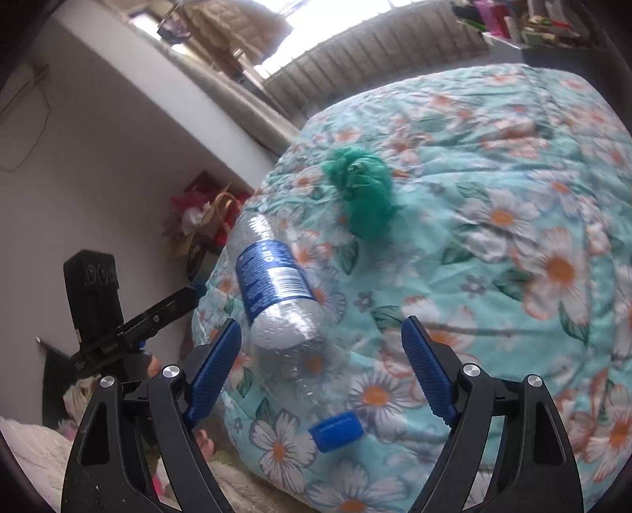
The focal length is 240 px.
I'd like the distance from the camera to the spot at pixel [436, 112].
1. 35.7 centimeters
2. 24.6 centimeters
2.
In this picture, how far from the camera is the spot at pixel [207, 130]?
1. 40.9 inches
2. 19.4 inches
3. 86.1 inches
1.
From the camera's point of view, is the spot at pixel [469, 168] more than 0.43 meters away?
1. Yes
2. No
2.
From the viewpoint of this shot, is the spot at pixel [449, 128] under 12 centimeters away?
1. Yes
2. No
2.
